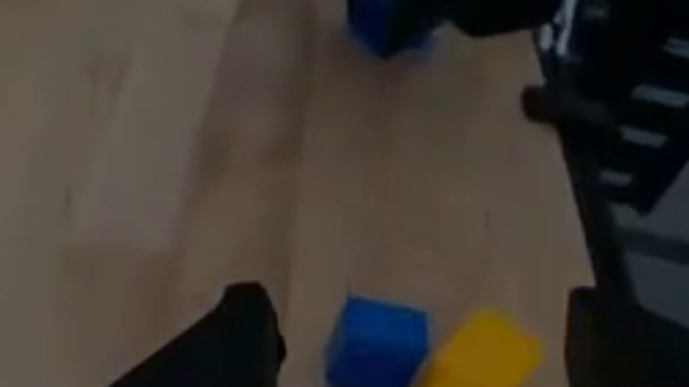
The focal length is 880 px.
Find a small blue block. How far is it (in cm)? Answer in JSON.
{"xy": [379, 344], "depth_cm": 32.2}
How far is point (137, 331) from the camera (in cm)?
33.4
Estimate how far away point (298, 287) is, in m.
0.372
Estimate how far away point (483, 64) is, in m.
0.552
